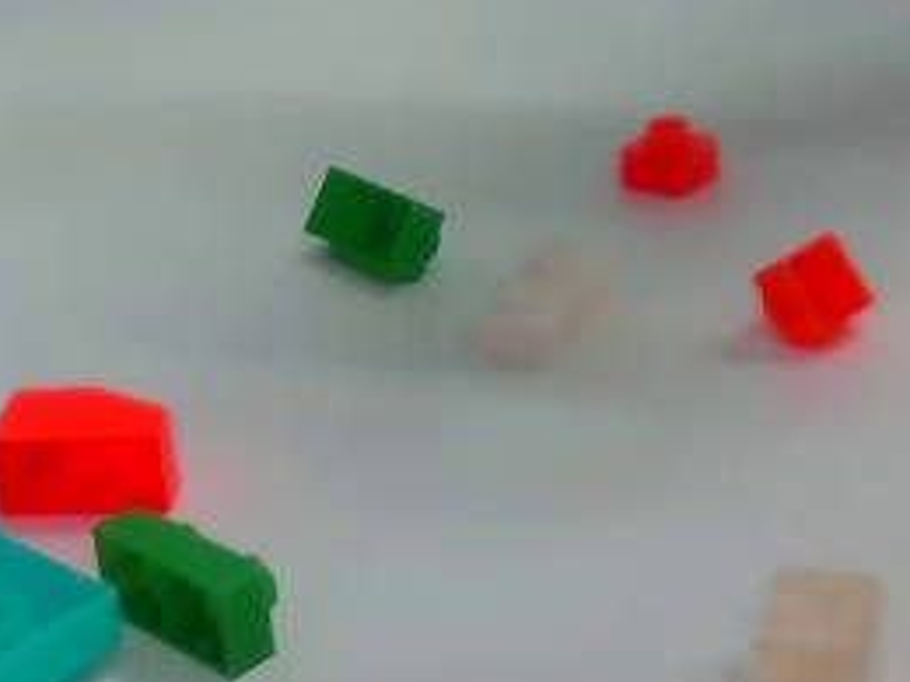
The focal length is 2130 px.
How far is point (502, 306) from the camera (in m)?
0.410
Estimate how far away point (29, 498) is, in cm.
37.5
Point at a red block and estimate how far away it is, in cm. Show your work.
Position in the image: (71, 445)
Edges: (82, 389), (82, 512)
Span in the image = 512 - 389 = 123 px
True span ≈ 2.2 cm
Distance from the camera = focal length * true span / span in the image = 2130 * 2.2 / 123 = 38.1 cm
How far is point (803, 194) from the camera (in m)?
0.461
